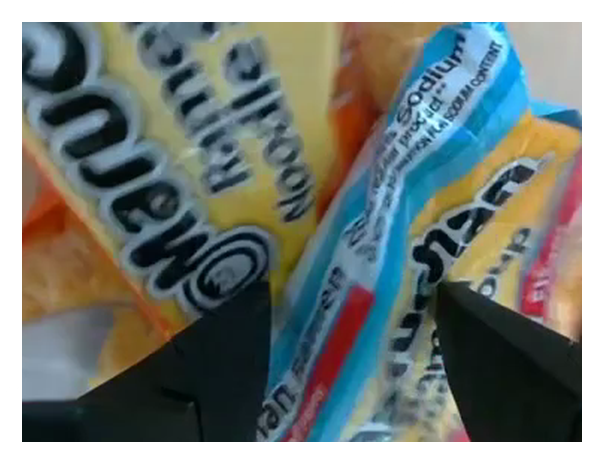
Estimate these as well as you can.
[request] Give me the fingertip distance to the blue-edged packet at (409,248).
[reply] 0.8 inches
